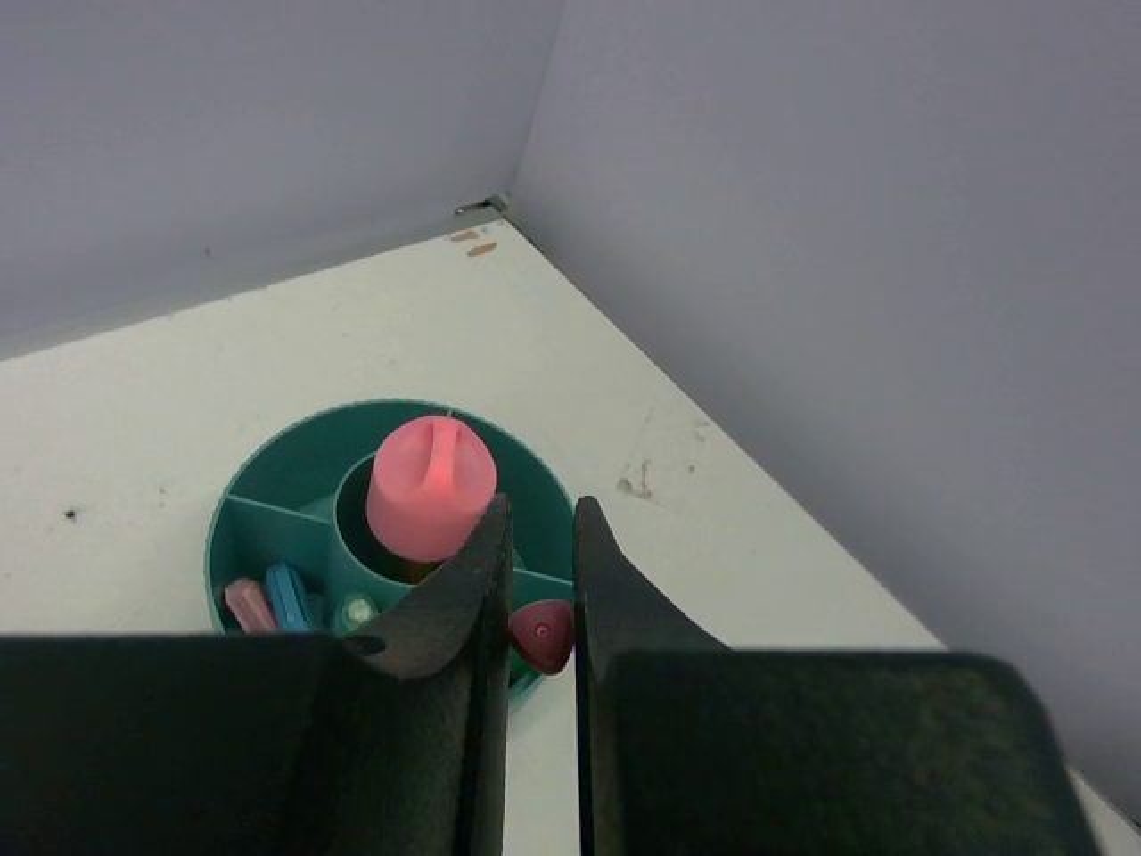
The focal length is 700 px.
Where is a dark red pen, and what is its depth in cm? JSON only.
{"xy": [542, 635], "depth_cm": 11.2}
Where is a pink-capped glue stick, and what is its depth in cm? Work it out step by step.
Position in the image: (430, 482)
Edges: (389, 551), (464, 424)
Size in pixels = √((464 - 389)² + (551 - 424)²) = 147 px
Physical size ≈ 5.1 cm
Depth = focal length · physical size / size in pixels = 700 · 5.1 / 147 = 24.3 cm
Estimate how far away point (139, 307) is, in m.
0.430
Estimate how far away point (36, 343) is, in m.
0.390
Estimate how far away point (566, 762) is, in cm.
33.5
